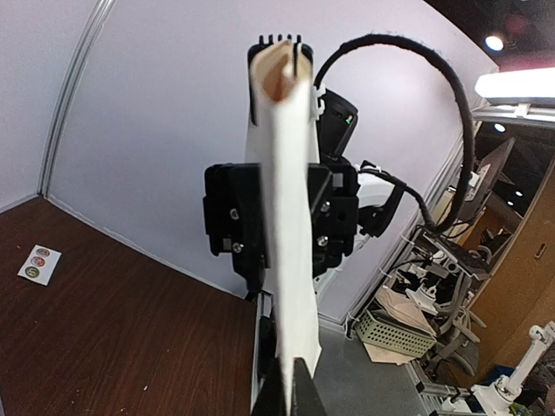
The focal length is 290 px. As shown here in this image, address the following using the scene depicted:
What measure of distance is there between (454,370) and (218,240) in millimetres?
2478

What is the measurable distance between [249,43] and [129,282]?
0.61m

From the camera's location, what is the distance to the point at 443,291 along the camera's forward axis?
196.7 cm

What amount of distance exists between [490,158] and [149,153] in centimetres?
88.8

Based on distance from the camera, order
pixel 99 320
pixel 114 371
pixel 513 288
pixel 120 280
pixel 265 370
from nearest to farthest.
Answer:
pixel 114 371 < pixel 99 320 < pixel 265 370 < pixel 120 280 < pixel 513 288

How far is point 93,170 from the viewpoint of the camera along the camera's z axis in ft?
2.30

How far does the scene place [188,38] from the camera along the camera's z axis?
0.62m

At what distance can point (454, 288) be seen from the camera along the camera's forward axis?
1.80 metres

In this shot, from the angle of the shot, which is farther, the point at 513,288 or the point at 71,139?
the point at 513,288

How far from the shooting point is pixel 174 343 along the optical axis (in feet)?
1.64

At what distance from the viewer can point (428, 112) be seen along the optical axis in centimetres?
66.5

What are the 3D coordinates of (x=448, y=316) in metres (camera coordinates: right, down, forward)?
(1.184, 0.746, 1.701)

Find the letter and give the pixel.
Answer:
(291, 218)

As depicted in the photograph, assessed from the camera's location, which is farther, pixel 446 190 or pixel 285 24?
pixel 446 190

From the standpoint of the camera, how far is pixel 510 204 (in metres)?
3.31

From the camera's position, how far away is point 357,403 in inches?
21.45

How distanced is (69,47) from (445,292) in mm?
2536

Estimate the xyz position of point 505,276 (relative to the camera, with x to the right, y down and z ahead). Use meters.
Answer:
(2.167, 0.636, 2.162)
